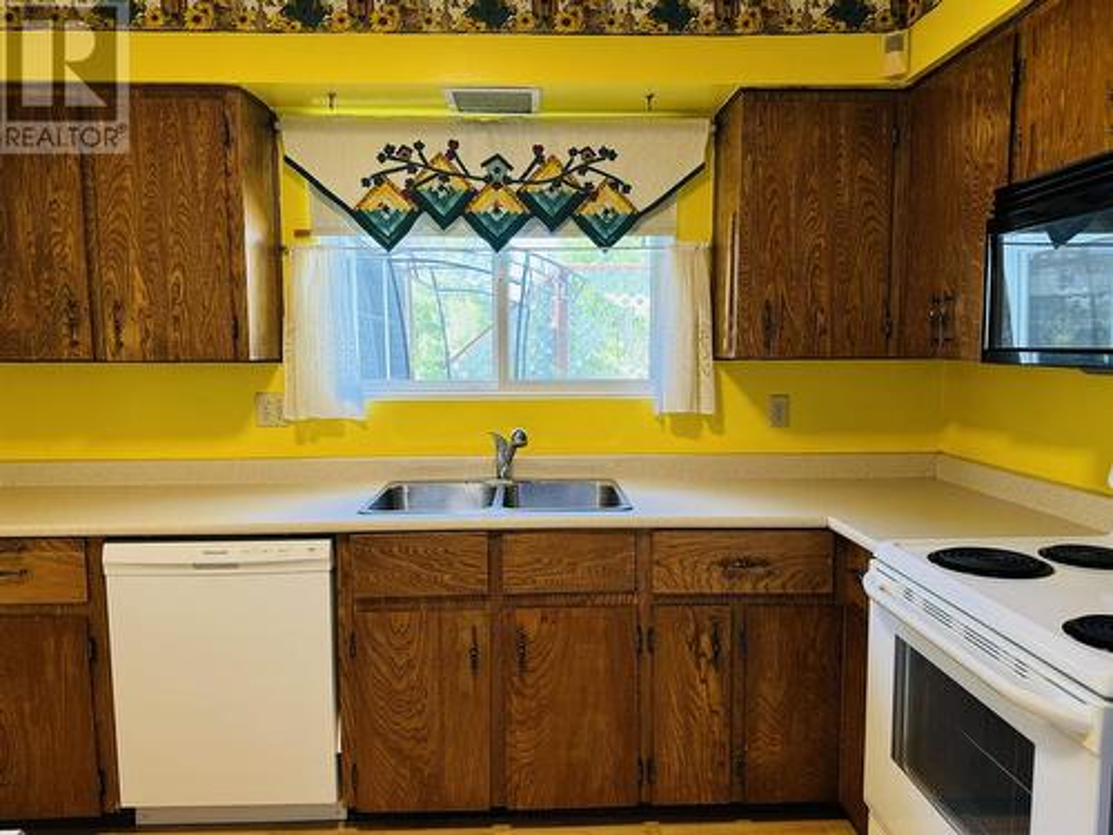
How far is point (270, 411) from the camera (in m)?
2.699
